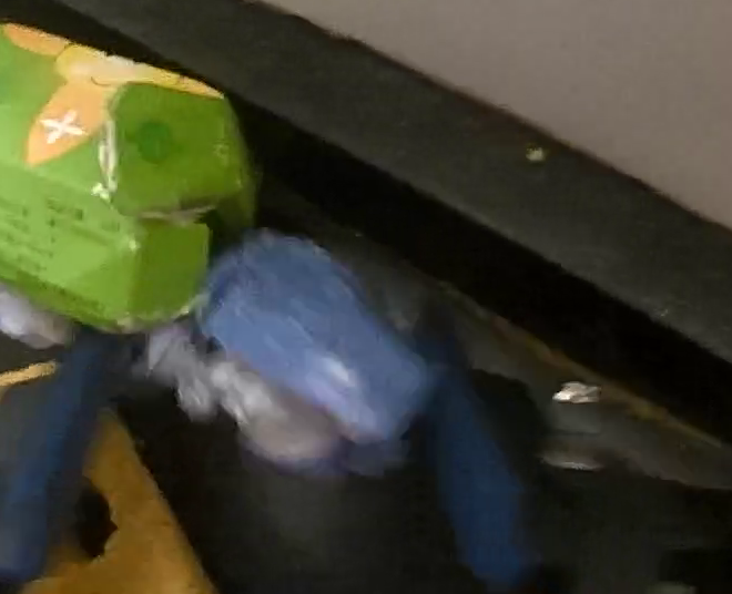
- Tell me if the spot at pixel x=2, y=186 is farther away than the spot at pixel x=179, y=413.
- No.
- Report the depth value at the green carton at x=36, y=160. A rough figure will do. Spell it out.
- Ninety-three millimetres.
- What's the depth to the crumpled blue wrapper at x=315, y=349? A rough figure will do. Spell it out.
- One hundred one millimetres.
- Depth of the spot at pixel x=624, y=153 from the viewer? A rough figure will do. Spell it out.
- Ninety-one millimetres.
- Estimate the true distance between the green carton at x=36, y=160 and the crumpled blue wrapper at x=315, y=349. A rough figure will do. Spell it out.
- Fifty-one millimetres.
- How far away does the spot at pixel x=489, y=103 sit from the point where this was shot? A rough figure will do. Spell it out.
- One hundred millimetres.
